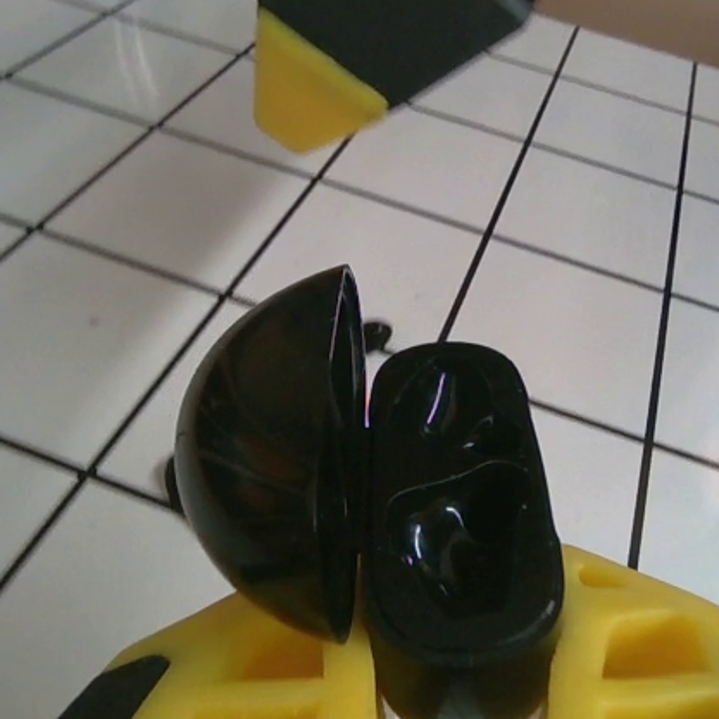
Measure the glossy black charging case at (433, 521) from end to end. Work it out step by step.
True span ≈ 4.5 cm
Opposite edges: (212, 348), (557, 618)
Apparent span = sqrt((557 - 212)^2 + (618 - 348)^2) = 438 px
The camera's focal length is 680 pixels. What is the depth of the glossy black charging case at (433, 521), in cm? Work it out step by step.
Depth = focal length * true span / apparent span = 680 * 4.5 / 438 = 7.0 cm
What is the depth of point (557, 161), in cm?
42.6
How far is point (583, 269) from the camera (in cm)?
36.2
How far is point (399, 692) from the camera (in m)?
0.066
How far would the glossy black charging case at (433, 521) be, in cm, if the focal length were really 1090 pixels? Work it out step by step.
Depth = focal length * true span / apparent span = 1090 * 4.5 / 438 = 11.2 cm
